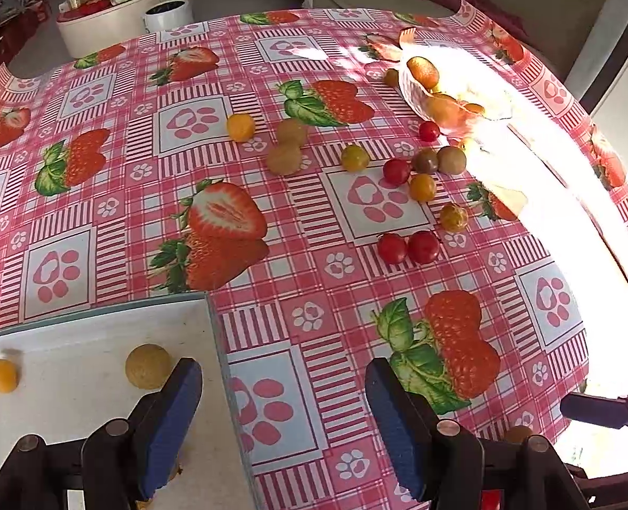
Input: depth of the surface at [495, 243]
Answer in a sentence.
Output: From the viewpoint of this photo, the surface at [495, 243] is 237 millimetres away.
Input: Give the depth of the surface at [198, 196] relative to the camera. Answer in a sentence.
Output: Looking through the camera, the surface at [198, 196] is about 225 millimetres away.
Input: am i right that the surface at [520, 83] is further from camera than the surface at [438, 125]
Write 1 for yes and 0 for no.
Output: 1
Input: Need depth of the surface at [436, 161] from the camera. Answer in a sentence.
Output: The camera depth at the surface at [436, 161] is 248 millimetres.
